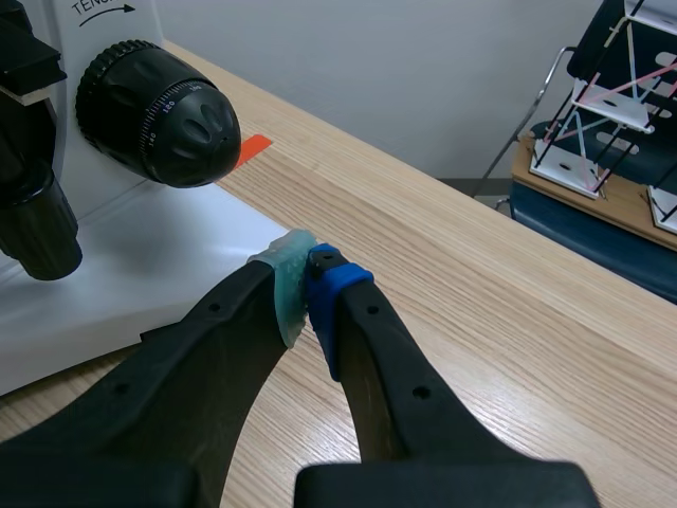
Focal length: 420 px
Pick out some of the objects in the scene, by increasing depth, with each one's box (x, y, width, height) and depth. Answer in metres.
1. white microscope: [0, 0, 285, 395], 0.219 m
2. orange tape: [235, 134, 37, 34], 0.388 m
3. dark blue chair: [510, 183, 167, 121], 0.837 m
4. brown wooden board: [512, 138, 165, 113], 0.912 m

